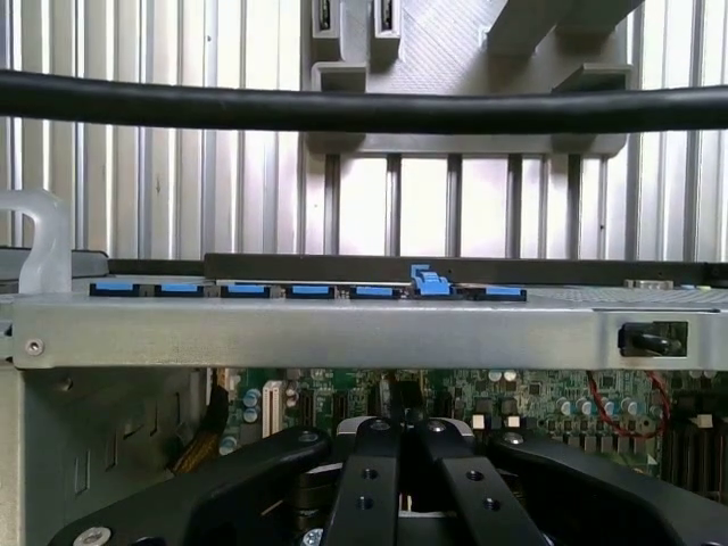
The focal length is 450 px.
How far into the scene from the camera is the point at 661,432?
0.276 m

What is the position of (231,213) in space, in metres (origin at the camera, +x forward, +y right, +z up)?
(0.285, -0.084, 0.041)

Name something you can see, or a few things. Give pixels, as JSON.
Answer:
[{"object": "black cable", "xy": [364, 108]}]

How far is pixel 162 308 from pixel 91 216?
0.209 meters

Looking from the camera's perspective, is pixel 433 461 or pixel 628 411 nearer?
pixel 433 461

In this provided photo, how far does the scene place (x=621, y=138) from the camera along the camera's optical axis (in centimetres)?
28.5

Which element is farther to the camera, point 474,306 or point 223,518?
point 474,306

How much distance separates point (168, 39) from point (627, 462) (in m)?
0.391

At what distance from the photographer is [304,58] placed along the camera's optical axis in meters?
0.283

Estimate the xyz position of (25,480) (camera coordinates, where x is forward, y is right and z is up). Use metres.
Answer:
(0.123, -0.093, -0.056)

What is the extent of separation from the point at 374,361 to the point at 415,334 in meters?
0.013

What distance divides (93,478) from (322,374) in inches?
5.35

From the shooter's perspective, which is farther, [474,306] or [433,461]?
[474,306]

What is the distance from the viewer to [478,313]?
0.391 ft

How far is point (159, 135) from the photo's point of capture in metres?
0.283

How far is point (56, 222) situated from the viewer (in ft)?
0.479

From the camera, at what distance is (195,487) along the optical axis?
3.44 inches

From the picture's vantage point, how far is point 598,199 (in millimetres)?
293
